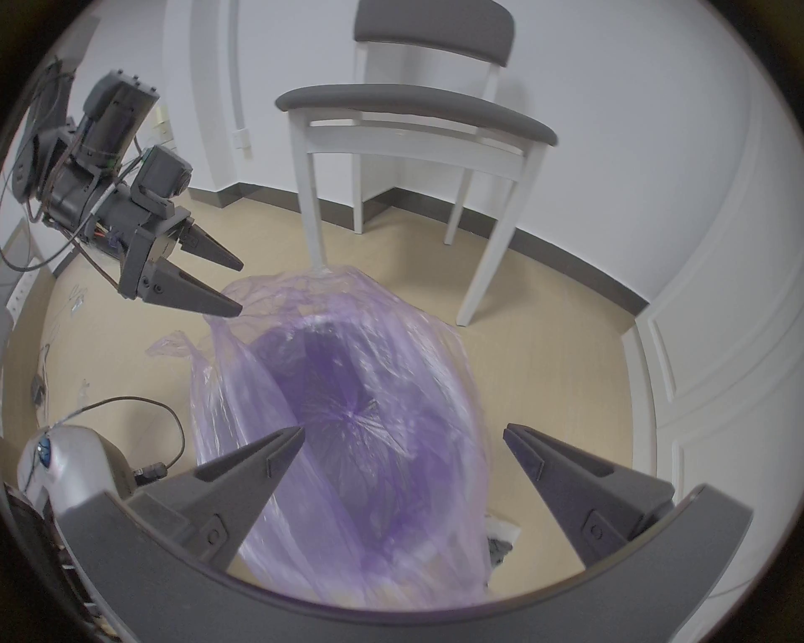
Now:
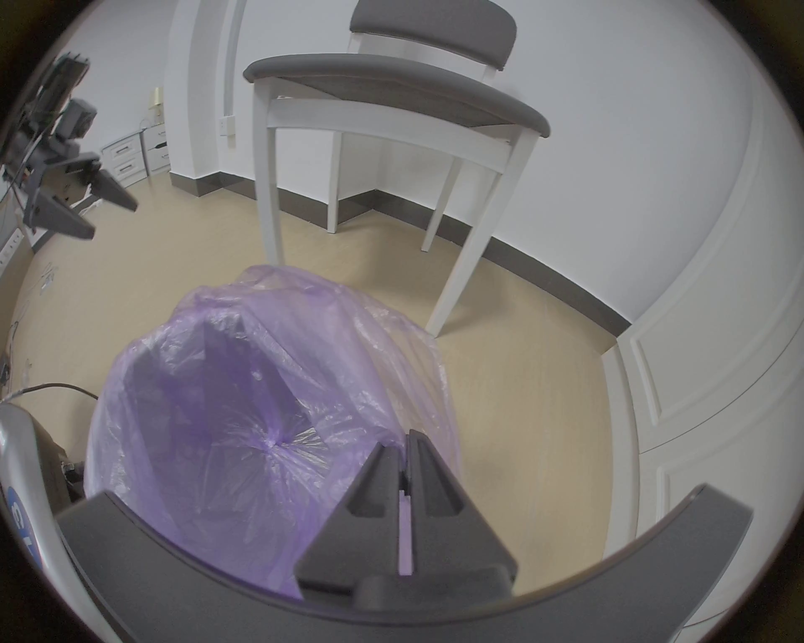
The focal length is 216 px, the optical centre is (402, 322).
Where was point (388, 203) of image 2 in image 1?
[406, 198]
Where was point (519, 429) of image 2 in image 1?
[545, 405]
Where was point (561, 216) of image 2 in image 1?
[576, 202]
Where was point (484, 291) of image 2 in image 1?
[506, 280]
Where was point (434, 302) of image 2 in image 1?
[461, 293]
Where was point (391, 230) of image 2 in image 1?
[414, 226]
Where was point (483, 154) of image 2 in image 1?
[502, 166]
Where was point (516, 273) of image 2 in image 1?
[536, 259]
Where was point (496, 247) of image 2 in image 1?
[517, 236]
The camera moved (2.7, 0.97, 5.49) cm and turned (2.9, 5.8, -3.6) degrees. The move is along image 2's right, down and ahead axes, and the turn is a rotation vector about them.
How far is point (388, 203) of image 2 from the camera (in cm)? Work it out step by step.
Same point in image 1: (406, 198)
Lens distortion: too large to triangulate
Estimated depth: about 82.9 cm
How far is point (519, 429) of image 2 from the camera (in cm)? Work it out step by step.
Same point in image 1: (545, 405)
Lens distortion: too large to triangulate
Estimated depth: about 38.3 cm
